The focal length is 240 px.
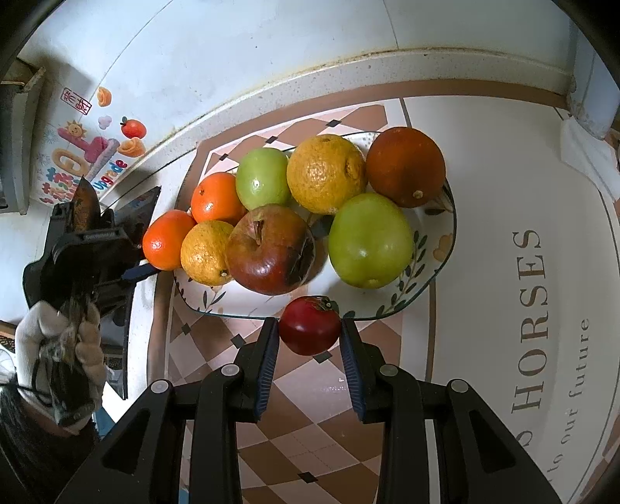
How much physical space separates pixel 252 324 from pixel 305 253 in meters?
0.095

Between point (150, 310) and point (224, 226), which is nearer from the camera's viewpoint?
point (224, 226)

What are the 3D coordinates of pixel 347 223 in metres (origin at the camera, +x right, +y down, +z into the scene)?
(0.022, -0.023, 0.136)

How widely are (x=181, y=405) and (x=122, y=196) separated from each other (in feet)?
2.293

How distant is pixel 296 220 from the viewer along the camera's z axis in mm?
156

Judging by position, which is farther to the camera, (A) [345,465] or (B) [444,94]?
(B) [444,94]

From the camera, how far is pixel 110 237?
174 mm

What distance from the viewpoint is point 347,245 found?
135 millimetres

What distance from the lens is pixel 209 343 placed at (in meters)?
0.225

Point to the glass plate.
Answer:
(426,261)

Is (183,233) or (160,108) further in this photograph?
(160,108)

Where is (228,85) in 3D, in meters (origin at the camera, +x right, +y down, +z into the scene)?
(-0.111, -0.246, 0.252)

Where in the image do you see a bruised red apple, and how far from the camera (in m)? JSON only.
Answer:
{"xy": [271, 256], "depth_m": 0.147}

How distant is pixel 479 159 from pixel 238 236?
8.48 inches

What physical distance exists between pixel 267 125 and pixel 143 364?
390 mm

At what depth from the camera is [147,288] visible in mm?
306

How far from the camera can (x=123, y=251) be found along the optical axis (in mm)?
201

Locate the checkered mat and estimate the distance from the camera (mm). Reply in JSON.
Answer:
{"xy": [310, 430], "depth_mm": 160}

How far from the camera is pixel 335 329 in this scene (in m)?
0.113

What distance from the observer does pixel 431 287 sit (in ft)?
0.511
